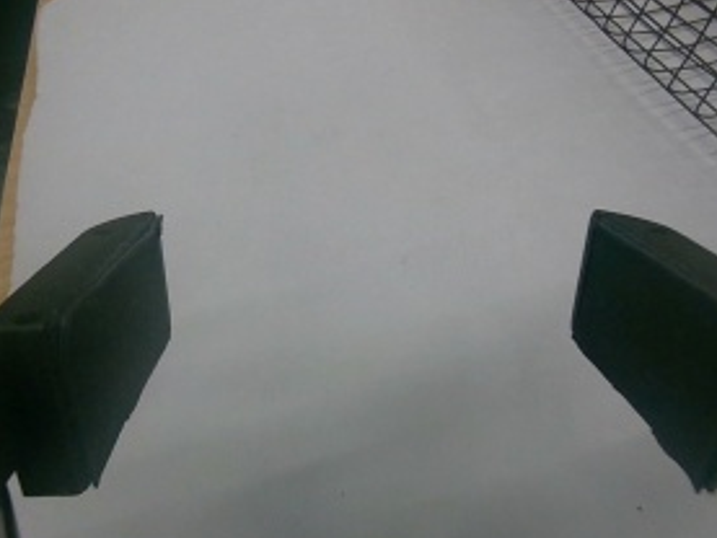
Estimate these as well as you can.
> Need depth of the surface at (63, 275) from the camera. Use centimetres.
About 8.0 centimetres.
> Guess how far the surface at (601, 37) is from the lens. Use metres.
About 0.219 metres.
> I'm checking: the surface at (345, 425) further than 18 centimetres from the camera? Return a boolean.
False
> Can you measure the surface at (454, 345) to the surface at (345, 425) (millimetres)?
About 33 millimetres.
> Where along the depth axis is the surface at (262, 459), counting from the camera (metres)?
About 0.124 metres.
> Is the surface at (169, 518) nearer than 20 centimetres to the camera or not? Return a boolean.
True
